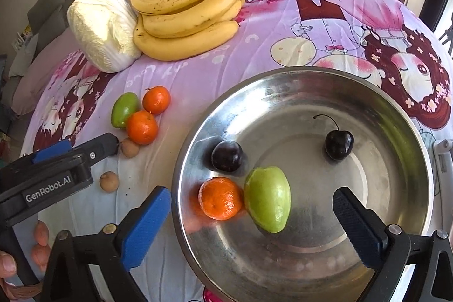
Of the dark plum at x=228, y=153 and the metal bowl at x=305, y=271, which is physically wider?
the metal bowl
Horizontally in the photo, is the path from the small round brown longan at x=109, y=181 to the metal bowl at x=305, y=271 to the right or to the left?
right
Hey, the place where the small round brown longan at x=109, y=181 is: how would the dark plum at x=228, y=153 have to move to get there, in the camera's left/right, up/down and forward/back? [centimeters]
left by 14.5 cm / down by 4.0 cm / forward by 0.8 cm
